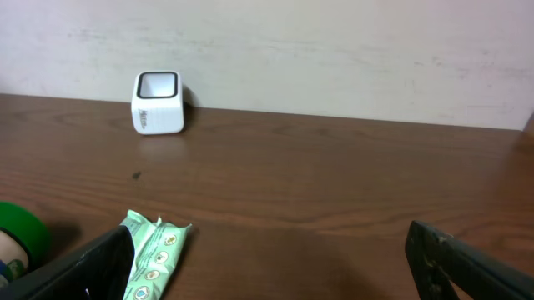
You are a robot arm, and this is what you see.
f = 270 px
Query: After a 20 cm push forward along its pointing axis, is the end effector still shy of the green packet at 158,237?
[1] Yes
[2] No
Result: [2]
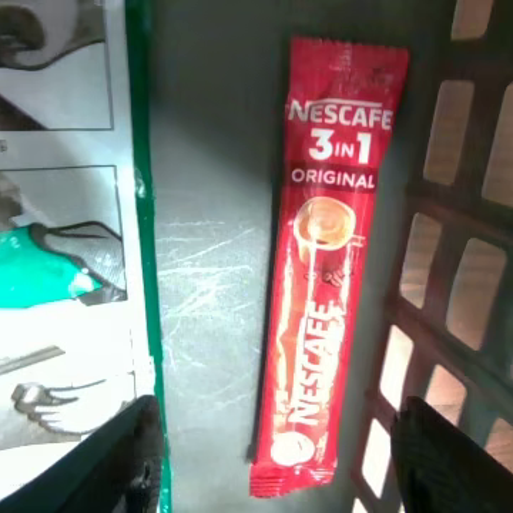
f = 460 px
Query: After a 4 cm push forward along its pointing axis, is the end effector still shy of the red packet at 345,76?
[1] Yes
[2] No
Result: [1]
